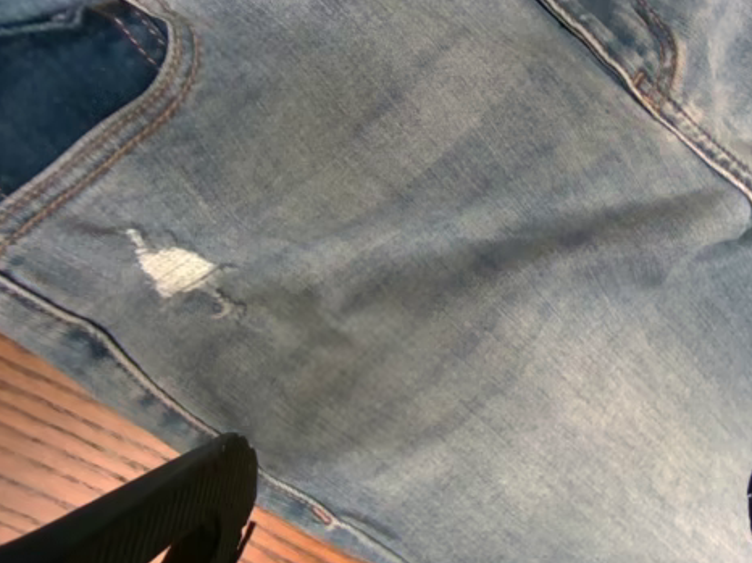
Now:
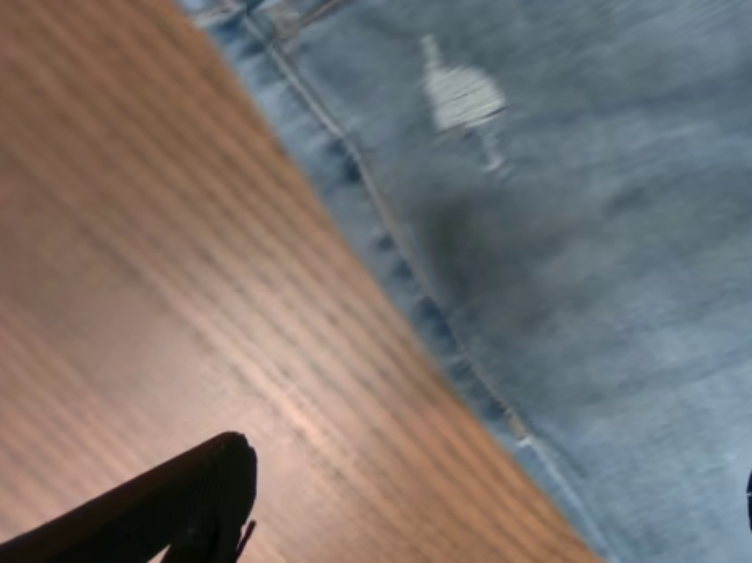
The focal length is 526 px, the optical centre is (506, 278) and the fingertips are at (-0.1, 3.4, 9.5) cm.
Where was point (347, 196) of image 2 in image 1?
[100, 370]
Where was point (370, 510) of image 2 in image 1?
out of view
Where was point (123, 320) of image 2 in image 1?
out of view
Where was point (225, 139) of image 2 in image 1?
out of view
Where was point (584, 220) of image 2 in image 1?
[320, 330]
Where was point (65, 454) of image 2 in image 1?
out of view
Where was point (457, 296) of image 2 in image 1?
[228, 422]
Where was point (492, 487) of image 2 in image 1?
out of view
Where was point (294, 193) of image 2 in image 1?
[49, 380]
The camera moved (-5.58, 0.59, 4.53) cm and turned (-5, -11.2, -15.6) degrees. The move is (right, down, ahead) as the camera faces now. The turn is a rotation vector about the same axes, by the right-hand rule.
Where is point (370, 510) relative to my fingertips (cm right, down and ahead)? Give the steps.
In image 1: out of view, so can't triangulate
Depth ≈ 18.3 cm
Right of the camera = (x - centre x) · depth / focal length = (370 - 506) · 18.3 / 526 = -4.7 cm
Down from the camera = (y - centre y) · depth / focal length = (510 - 278) · 18.3 / 526 = 8.1 cm
From the fingertips = (right, down, depth) - fingertips = (-4.7, 8.1, 18.3) - (-0.1, 3.4, 9.5) = (-4.6, 4.7, 8.8) cm
Between the fingers? no
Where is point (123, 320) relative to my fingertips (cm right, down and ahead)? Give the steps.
In image 1: out of view, so can't triangulate
Depth ≈ 16.2 cm
Right of the camera ≈ -12.0 cm
Down from the camera ≈ 1.3 cm
From the fingertips = (right, down, depth) - fingertips = (-12.0, 1.3, 16.2) - (-0.1, 3.4, 9.5) = (-11.9, -2.1, 6.7) cm
Between the fingers? no
